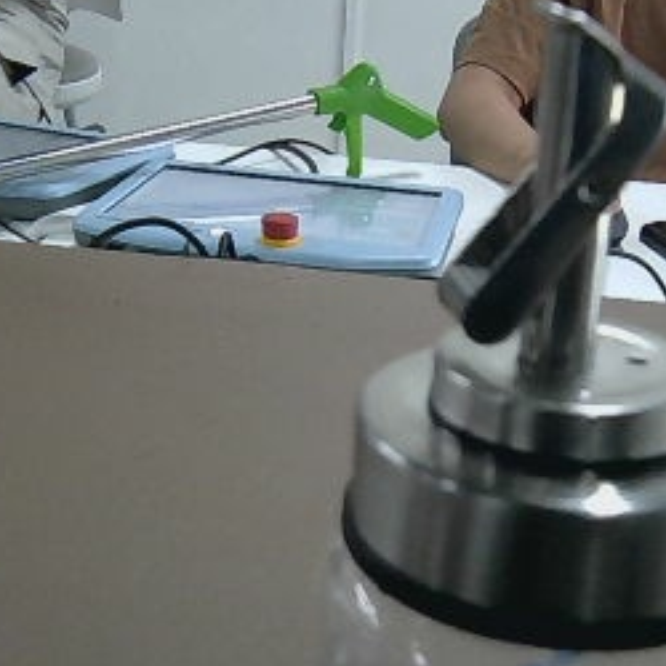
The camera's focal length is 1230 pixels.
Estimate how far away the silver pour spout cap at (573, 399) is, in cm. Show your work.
True size ≈ 6.3 cm
Endpoints: (537, 644), (626, 54)
Apparent size = √((626 − 537)² + (644 − 54)²) = 597 px
Distance from the camera = focal length × true size / apparent size = 1230 × 6.3 / 597 = 13.0 cm
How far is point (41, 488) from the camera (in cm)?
45.2
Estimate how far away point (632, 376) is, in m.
0.141
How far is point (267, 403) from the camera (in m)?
0.532
